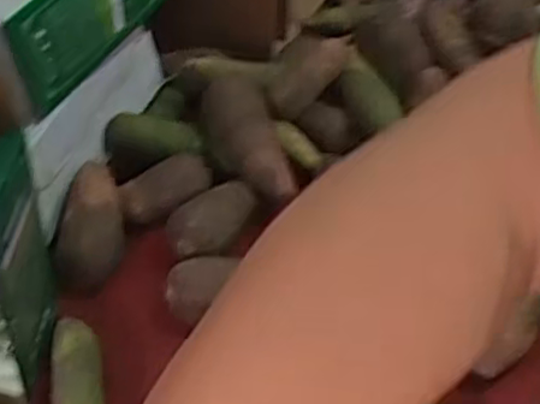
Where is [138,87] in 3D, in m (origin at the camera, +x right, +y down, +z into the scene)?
(-0.177, -0.156, 1.052)

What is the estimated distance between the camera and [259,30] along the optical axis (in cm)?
128.5

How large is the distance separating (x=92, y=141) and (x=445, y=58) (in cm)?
46.4

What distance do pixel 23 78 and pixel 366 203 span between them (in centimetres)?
70.6

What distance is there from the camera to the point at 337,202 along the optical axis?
0.795 ft

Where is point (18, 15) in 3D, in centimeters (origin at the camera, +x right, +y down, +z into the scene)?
(-26.1, -19.5, 78.6)

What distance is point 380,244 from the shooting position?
0.773 ft

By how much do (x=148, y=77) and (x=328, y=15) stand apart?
1.170 feet

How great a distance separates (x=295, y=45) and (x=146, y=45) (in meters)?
0.218

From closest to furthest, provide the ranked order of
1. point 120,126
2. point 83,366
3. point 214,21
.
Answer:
point 83,366 < point 120,126 < point 214,21

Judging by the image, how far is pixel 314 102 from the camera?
1.059 meters

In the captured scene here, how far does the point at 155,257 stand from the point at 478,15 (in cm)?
55.0

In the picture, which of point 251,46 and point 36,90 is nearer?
point 36,90

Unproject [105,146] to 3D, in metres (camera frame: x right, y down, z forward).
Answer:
(-0.213, -0.072, 1.004)

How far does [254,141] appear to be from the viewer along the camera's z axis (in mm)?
1013

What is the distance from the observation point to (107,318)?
0.954 m

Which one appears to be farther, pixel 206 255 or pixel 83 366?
pixel 206 255

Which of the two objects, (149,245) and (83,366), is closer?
(83,366)

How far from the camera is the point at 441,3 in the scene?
1251mm

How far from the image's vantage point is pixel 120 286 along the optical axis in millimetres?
945

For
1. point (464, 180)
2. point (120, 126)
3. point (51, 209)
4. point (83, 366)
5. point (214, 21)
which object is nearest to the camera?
point (464, 180)

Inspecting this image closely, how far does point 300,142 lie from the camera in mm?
1023
